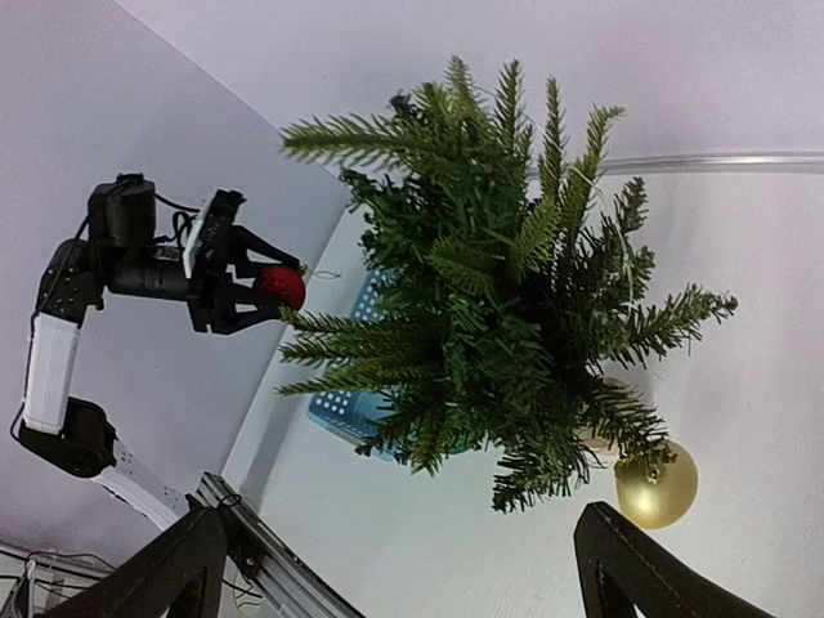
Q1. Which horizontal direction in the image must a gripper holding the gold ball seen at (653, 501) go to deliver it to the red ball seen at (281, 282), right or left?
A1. Left

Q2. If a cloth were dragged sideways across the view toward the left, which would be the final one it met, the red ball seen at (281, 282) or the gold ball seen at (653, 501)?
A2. The red ball

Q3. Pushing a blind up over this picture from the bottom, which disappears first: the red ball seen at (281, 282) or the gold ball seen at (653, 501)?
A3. The gold ball

